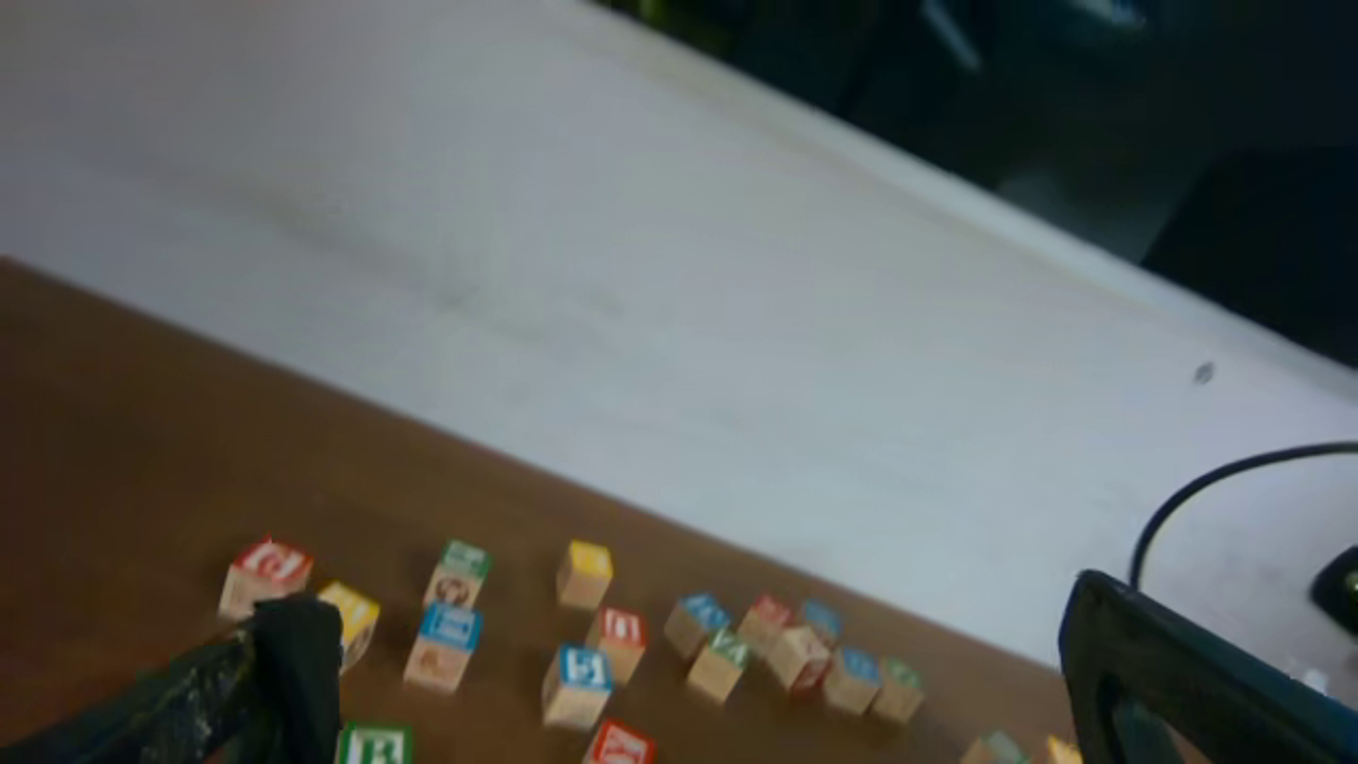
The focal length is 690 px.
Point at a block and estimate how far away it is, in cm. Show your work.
Pixel: (450, 627)
Endpoints: (416, 637), (470, 657)
Size in the image = √((470 - 416)² + (657 - 637)²) = 58 px
Actual size ≈ 3.0 cm
Distance = focal length × actual size / size in the image = 690 × 3.0 / 58 = 35.7 cm
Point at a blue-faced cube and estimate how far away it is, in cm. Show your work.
Pixel: (701, 618)
Endpoints: (670, 642), (717, 602)
Size in the image = √((717 - 670)² + (642 - 602)²) = 62 px
Actual size ≈ 4.4 cm
Distance = focal length × actual size / size in the image = 690 × 4.4 / 62 = 49.0 cm
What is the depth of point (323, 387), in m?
0.61
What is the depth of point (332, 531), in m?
0.45
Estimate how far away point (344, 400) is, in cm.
60.5
